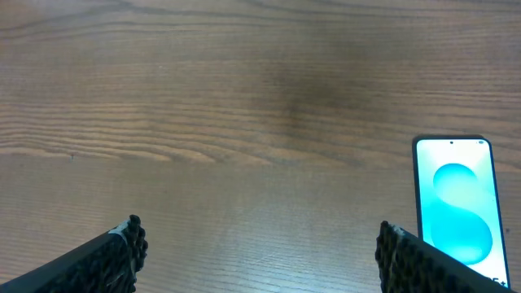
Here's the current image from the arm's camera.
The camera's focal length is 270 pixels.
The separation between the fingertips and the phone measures 27.1 cm.
